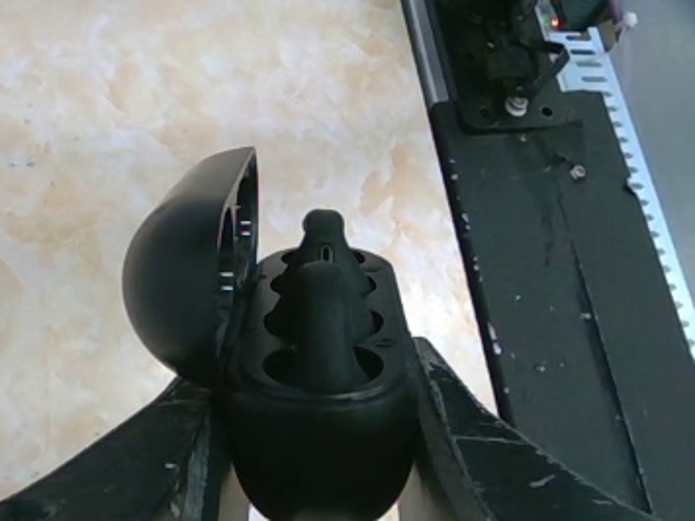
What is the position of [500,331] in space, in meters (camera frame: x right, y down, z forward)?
(0.080, 0.038, 0.450)

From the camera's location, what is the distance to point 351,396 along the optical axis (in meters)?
0.099

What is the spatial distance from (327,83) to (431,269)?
4.89 inches

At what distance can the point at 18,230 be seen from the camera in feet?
1.323

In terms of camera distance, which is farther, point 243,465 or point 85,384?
point 85,384

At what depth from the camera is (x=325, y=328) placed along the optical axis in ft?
0.339

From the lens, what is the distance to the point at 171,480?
0.083 meters

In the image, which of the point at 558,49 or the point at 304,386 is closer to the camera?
the point at 304,386

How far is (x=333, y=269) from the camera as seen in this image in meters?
0.111

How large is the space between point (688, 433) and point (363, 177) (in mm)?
220

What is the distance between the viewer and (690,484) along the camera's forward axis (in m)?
0.439

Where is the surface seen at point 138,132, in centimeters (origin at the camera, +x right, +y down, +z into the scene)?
(-11.1, -6.7, 44.1)

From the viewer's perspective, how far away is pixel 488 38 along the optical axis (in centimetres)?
51.3

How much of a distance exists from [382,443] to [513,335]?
360 mm

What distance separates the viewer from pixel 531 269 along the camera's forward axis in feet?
1.540

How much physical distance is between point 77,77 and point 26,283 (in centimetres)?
11.9

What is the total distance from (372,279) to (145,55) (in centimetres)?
37.2

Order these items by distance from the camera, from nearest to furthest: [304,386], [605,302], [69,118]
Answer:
[304,386]
[69,118]
[605,302]

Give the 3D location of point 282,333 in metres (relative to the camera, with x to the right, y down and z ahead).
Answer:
(-0.008, 0.009, 0.105)

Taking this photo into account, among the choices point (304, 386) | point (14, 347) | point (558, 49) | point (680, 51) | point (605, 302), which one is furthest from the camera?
point (680, 51)

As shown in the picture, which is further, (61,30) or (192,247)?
(61,30)

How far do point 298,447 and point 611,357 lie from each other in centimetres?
38.9

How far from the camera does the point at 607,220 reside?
0.493 m
